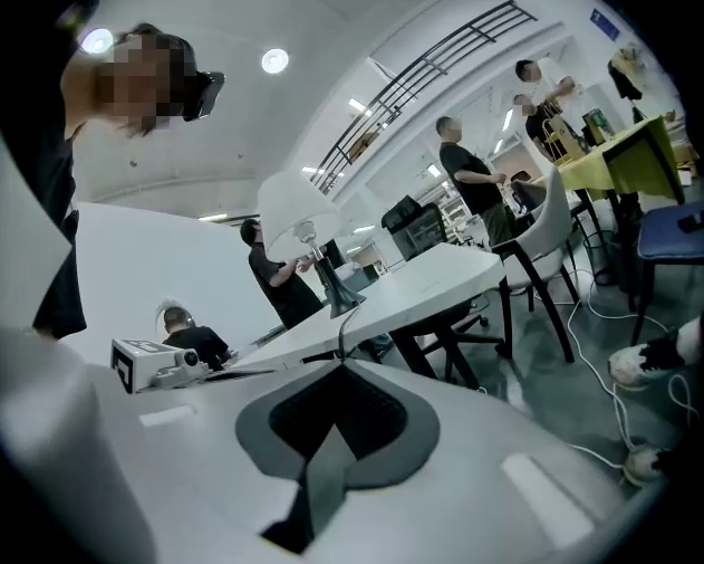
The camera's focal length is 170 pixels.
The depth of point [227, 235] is 2.003 metres.
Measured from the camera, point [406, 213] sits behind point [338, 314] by 0.814 metres.
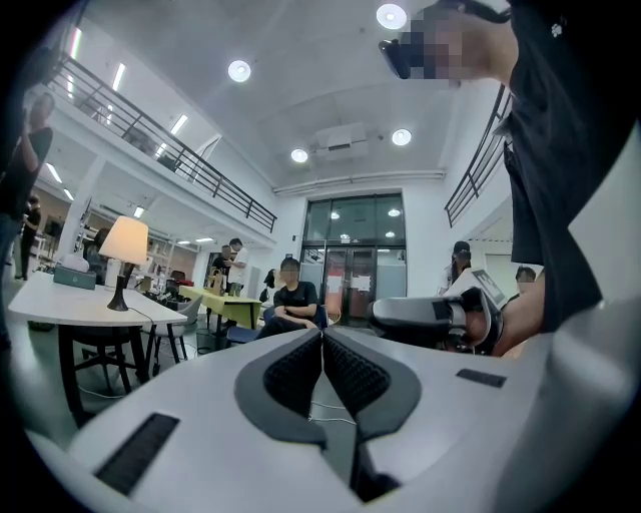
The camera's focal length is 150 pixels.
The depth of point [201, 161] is 2.829 metres.
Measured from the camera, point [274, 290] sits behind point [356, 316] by 0.672 metres.
